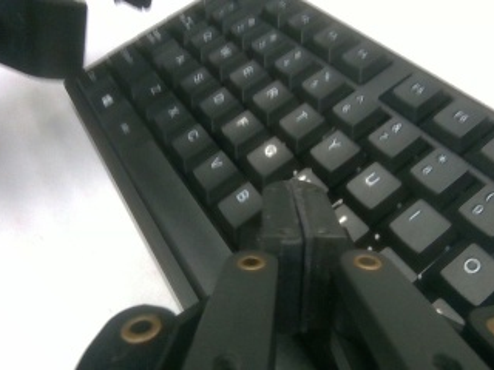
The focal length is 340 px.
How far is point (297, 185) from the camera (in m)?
0.10
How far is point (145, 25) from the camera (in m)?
0.22
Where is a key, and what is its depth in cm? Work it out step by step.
Location: (420, 228)
Edges: (400, 252), (440, 214)
Span in pixels = √((440 − 400)² + (252 − 214)²) = 55 px
Physical span ≈ 1.7 cm
Distance = focal length × physical span / span in pixels = 340 × 1.7 / 55 = 10.5 cm
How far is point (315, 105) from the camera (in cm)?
13.6
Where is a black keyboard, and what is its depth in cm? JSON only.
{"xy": [250, 96], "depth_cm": 14.7}
